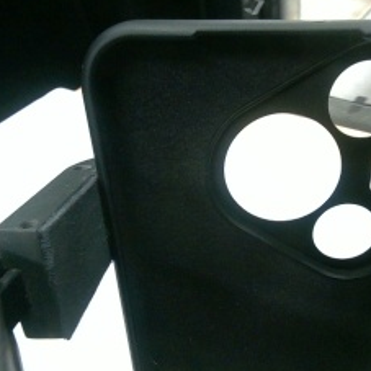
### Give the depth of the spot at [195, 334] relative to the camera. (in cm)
10.0

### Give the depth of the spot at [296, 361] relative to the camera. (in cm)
9.8

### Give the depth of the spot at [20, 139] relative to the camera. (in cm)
57.0

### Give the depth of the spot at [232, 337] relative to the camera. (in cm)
9.9

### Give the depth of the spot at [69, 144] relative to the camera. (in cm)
53.3

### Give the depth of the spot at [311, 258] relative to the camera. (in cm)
8.7

